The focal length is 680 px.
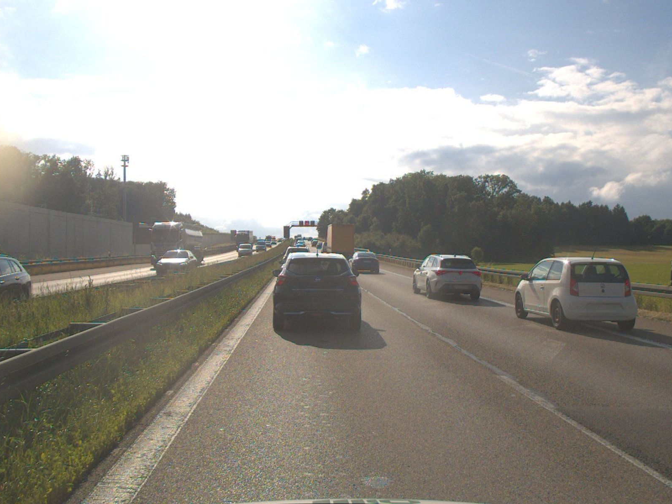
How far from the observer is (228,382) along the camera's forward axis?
790cm

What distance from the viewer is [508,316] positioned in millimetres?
16825

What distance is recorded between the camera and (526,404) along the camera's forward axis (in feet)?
22.9

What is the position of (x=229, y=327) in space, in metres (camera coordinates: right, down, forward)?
(-2.15, 1.45, 13.63)

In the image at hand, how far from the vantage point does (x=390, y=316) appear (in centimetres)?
1631

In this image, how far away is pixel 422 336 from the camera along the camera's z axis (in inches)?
492

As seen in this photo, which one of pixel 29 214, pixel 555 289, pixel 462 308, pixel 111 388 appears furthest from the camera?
pixel 29 214

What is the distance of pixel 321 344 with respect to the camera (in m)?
11.2

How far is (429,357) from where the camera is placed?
9935 mm

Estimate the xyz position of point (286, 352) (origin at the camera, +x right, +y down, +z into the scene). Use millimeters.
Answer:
(-757, 1451, 10269)

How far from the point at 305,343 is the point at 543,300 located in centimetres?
645

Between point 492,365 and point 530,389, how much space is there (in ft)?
5.43

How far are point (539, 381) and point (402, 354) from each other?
2.48 m

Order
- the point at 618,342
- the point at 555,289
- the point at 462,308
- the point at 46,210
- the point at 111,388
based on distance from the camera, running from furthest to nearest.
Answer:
the point at 46,210, the point at 462,308, the point at 555,289, the point at 618,342, the point at 111,388

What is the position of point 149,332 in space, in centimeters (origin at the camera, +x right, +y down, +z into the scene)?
(-253, 105, 918)

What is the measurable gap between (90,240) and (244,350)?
244 ft

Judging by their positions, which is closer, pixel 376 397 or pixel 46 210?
pixel 376 397

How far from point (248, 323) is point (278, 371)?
5.82 m

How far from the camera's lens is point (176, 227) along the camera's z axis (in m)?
59.2

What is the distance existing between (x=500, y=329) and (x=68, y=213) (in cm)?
6725

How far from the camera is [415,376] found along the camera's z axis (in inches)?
333

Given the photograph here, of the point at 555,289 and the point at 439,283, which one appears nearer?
the point at 555,289

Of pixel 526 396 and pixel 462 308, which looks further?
pixel 462 308
